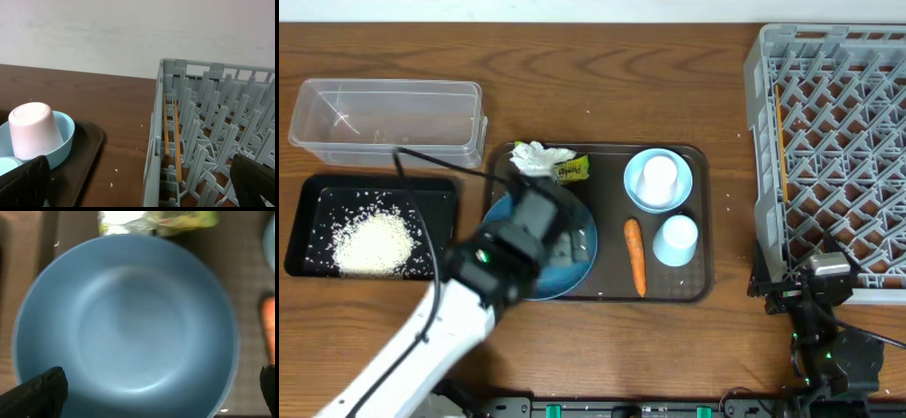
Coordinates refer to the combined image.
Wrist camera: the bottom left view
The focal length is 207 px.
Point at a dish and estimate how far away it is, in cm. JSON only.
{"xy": [127, 322], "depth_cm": 23.2}
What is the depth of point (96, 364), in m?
0.224
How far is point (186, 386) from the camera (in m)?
0.223
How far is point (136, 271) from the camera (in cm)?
23.7
